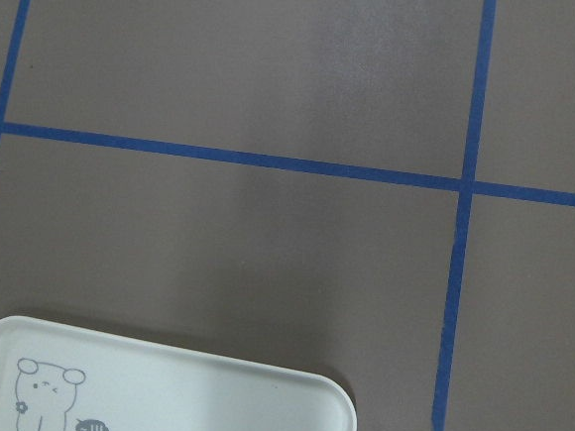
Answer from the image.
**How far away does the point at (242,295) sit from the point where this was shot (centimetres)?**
37 cm

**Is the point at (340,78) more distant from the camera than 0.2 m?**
yep

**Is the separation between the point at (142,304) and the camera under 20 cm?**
nope

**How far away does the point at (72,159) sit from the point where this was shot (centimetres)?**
40 cm

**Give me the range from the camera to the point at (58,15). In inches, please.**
16 in

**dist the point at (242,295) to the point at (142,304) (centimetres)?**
8 cm

